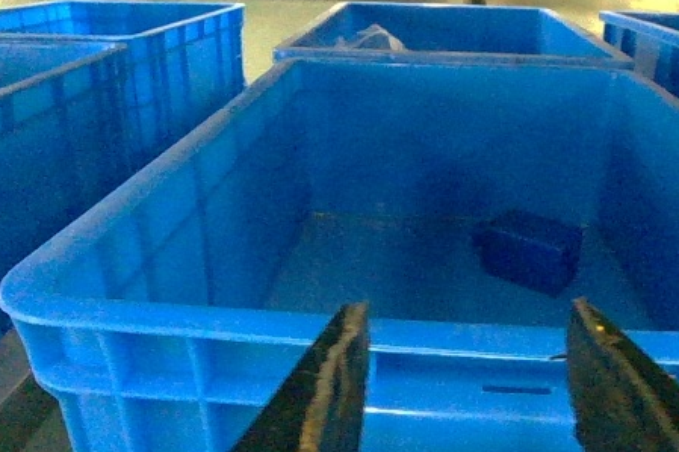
<question>Please say whether the small dark blue block lies to the right of the robot's hand. Answer yes or no.</question>
<answer>yes</answer>
<question>As the gripper's camera sees it, which way, up or down, to aim at the big blue bin?</question>
<answer>down</answer>
<question>Quick check: fingertips to the big blue bin, along the approach axis, how far?</question>
<answer>52 mm</answer>
<question>How far left or right of the fingertips is the big blue bin?</question>
<answer>left by 7 mm</answer>
<question>Please report the distance between the lens and the small dark blue block.</question>
<answer>484 mm</answer>
